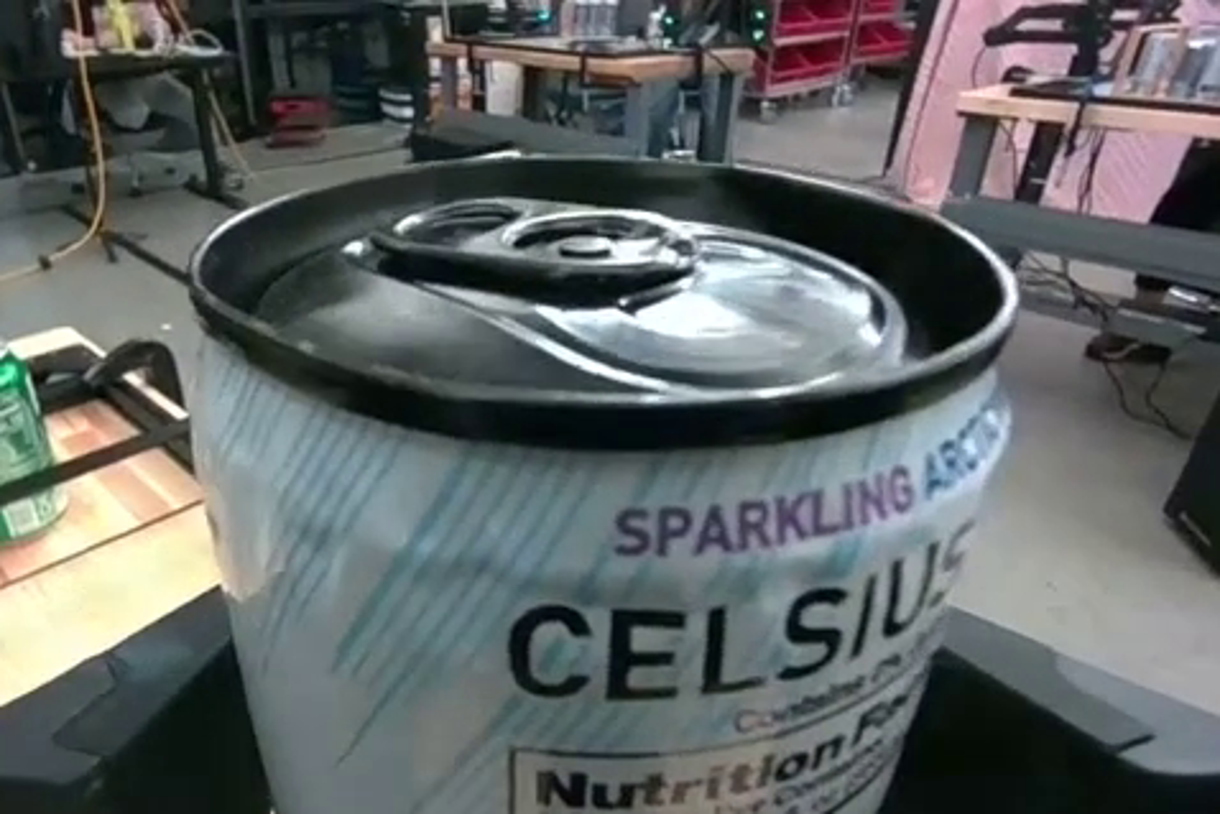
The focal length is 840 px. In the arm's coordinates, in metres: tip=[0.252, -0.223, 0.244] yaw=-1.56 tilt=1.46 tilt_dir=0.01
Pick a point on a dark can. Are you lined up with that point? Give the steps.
Dark can: at (601, 407)
Going straight down, the gripper lands at: (571, 594)
Gap right in the picture ≈ -0.003 m
Gap up in the picture ≈ -0.043 m, ignoring height (the point only appears above the landing spot because of the viewpoint)
Picture right, in the arm's axes = (cos(yaw), sin(yaw)) = (cos(-1.56), sin(-1.56)) = (0.011, -1.000)
Picture up, in the arm's axes = (-sin(yaw), cos(yaw)) = (1.000, 0.011)
Move = gap right × picture right + gap up × picture up = -0.003 × (0.011, -1.000) + (-0.043) × (1.000, 0.011) = (-0.043, 0.003) m
Target = tip + move = (0.252, -0.223) + (-0.043, 0.003) = (0.209, -0.220) m
Distance to move = √((-0.043)² + 0.003²) = 0.043 m
Lined up (within 0.02 m)? 0.043 ≥ 0.02, so no
